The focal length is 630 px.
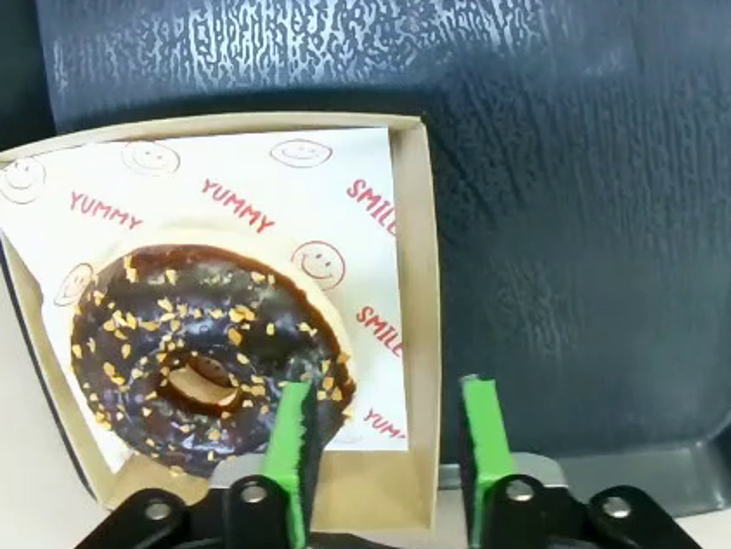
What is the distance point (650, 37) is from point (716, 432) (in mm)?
162

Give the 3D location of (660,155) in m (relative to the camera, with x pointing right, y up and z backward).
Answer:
(0.094, 0.037, -0.182)

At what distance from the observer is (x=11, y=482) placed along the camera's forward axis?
0.279m

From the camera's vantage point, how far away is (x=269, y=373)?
0.596 ft

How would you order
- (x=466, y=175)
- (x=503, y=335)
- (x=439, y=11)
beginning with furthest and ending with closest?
(x=503, y=335), (x=466, y=175), (x=439, y=11)

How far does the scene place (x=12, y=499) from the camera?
28.4 cm

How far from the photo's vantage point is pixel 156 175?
16.8cm

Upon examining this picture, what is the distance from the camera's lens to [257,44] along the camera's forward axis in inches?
6.93

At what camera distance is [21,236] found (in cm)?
17.1

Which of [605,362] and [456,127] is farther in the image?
[605,362]

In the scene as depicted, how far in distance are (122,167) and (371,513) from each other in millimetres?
144

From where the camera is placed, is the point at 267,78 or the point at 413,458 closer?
the point at 267,78

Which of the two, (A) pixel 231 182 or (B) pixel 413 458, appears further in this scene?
(B) pixel 413 458

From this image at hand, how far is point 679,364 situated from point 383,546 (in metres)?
0.133

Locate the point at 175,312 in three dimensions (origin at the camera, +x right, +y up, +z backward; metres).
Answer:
(-0.054, -0.011, -0.173)

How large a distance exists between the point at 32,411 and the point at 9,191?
0.440 ft

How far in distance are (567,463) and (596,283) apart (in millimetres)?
80

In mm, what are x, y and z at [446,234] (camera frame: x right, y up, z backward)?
(26, 13, -198)

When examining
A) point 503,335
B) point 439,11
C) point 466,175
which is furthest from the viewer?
point 503,335

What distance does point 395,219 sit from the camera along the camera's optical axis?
0.174 metres

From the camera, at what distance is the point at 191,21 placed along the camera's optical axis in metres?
0.174

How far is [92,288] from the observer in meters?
0.178

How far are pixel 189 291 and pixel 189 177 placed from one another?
0.032 metres
